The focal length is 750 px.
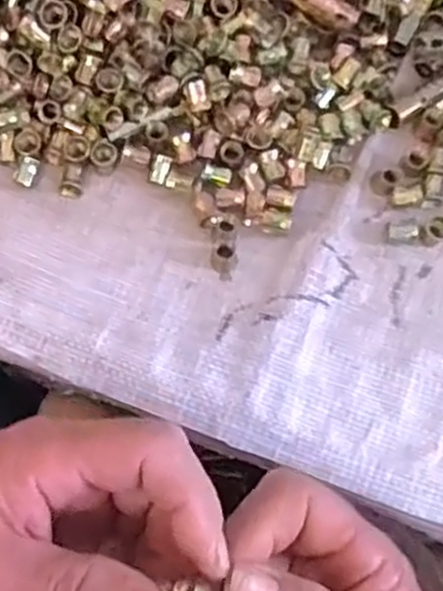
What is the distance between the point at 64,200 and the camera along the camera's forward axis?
336 mm

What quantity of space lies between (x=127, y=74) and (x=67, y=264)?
0.285 feet

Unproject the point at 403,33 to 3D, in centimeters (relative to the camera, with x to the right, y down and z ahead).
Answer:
(8.3, -12.0, 36.5)

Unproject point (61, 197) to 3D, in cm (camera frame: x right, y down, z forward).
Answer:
(-7.3, -4.4, 33.6)

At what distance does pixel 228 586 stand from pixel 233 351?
12.0cm

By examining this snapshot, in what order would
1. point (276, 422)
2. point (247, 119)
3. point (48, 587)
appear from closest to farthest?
point (48, 587)
point (276, 422)
point (247, 119)

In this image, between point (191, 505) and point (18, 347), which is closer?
point (191, 505)

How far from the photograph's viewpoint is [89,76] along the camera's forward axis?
13.10 inches

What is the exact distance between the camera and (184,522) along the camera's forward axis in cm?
21.2

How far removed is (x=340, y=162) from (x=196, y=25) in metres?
0.089

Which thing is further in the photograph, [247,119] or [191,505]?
[247,119]

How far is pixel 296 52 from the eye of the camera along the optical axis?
348 mm

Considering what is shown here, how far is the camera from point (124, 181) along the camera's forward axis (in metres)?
0.339

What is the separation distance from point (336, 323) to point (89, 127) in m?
0.140

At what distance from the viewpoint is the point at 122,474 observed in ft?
0.703

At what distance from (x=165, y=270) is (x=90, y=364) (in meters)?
0.055

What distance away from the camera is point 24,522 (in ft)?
0.715

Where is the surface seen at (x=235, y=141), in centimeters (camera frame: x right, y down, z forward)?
(0.5, -6.8, 33.8)

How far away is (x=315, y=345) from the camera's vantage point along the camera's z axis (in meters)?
0.325

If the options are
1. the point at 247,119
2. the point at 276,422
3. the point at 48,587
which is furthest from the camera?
the point at 247,119

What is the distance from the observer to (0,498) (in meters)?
0.216

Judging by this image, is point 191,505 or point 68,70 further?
point 68,70

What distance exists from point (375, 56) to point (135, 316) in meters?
0.164
